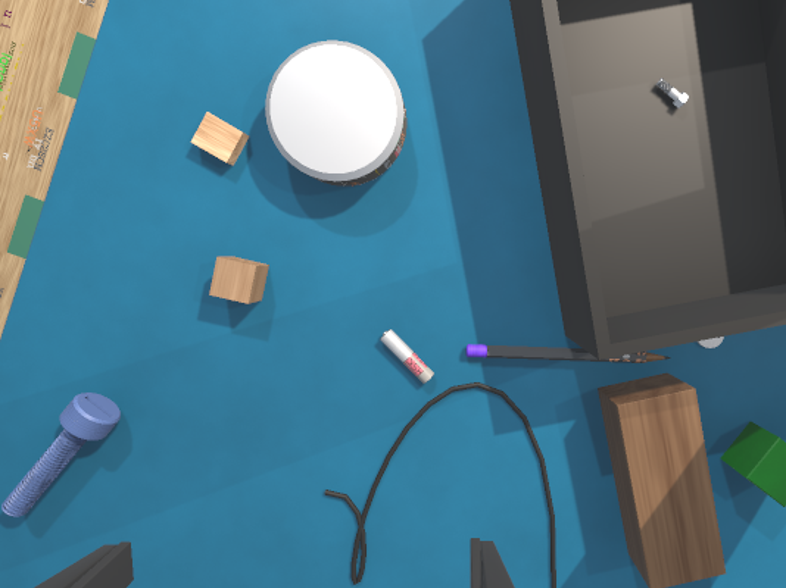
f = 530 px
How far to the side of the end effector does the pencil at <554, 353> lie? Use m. 0.10 right
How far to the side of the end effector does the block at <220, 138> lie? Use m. 0.12 left
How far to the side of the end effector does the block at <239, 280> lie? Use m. 0.11 left
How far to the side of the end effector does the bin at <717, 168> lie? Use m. 0.22 right
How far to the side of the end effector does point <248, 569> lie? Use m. 0.12 left
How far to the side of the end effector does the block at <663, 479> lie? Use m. 0.17 right
